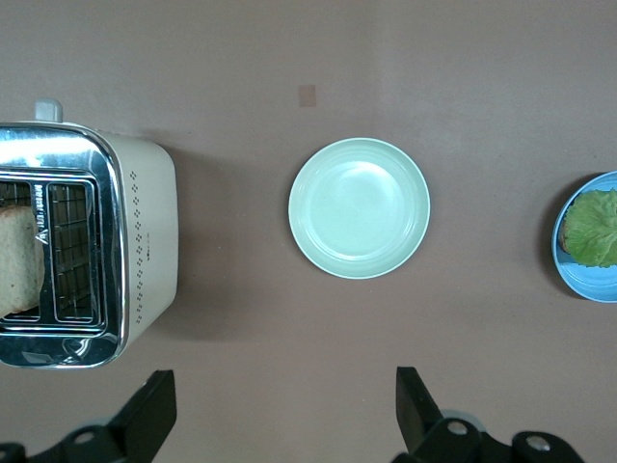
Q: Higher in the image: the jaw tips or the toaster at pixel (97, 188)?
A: The toaster at pixel (97, 188).
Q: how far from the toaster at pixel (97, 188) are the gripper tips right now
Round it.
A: 29 cm.
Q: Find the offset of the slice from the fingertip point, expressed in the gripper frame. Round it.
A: 28 cm left, then 1 cm up, then 20 cm forward.
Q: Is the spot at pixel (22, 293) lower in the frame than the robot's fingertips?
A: No.
